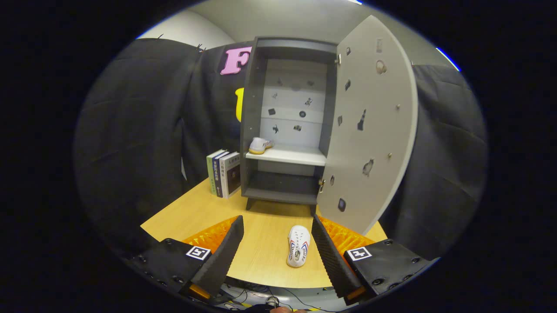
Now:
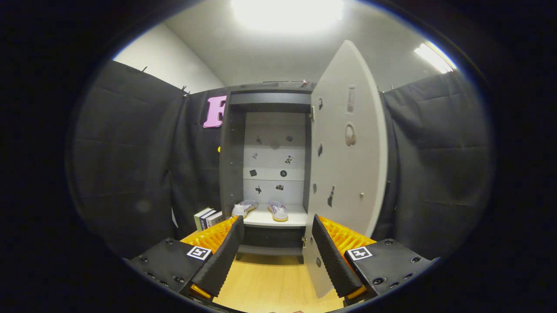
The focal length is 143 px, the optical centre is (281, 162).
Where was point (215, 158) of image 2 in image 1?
[232, 100]
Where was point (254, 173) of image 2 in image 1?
[272, 112]
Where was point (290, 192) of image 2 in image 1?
[307, 133]
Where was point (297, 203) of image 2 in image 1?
[314, 145]
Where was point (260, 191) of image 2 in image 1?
[277, 130]
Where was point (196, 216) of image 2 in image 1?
[208, 157]
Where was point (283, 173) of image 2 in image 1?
[302, 113]
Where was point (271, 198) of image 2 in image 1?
[288, 138]
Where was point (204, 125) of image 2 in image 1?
[222, 72]
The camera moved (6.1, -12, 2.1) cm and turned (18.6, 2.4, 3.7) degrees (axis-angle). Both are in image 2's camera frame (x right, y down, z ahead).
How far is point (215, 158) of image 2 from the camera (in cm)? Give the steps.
Match in image 1: (232, 100)
Lens distortion: too large to triangulate
Depth ≈ 87.4 cm
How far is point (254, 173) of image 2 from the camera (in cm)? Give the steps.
Match in image 1: (272, 112)
Lens distortion: too large to triangulate
Depth ≈ 78.8 cm
